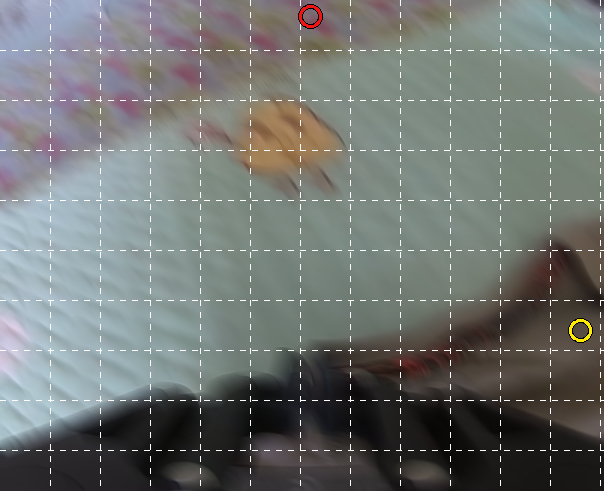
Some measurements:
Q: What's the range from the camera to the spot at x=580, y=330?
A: 6.0 inches
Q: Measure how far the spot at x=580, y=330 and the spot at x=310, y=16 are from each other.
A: 18.5 inches
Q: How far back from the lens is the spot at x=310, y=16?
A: 18.0 inches
